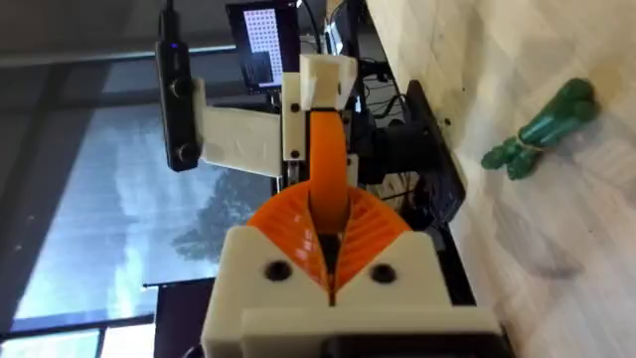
Find out if the vegetable at (542,124) is farther than 40 cm from the camera
Return a boolean.
Answer:
false
Depth check: which is nearer the camera, the point at (440,139) or the point at (26,257)?
Answer:
the point at (440,139)
Is it more than 140 cm from the camera to the point at (68,66)? Return a boolean.
Answer:
true
